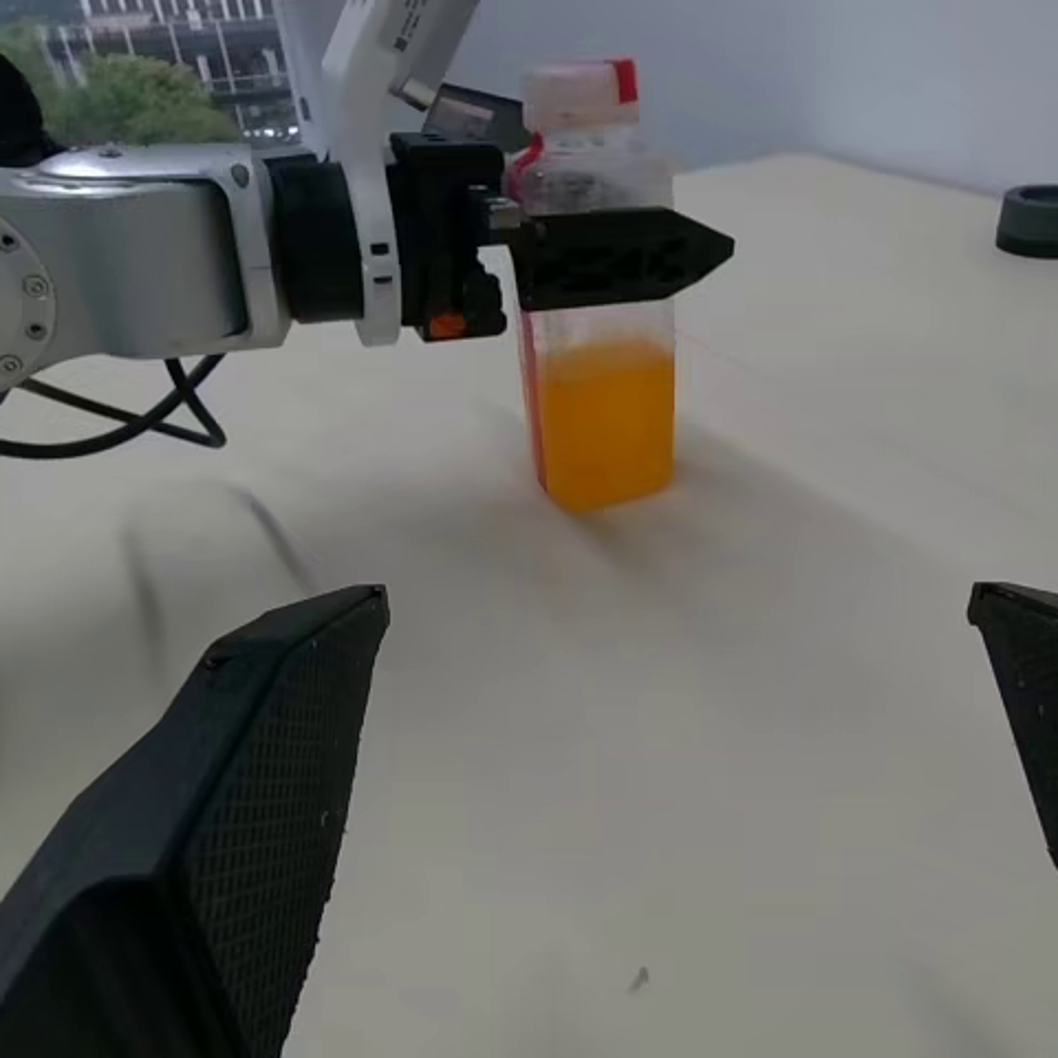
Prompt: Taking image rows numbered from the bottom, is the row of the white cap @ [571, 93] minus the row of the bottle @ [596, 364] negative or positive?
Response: positive

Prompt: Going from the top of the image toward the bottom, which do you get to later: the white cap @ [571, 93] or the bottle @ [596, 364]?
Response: the bottle

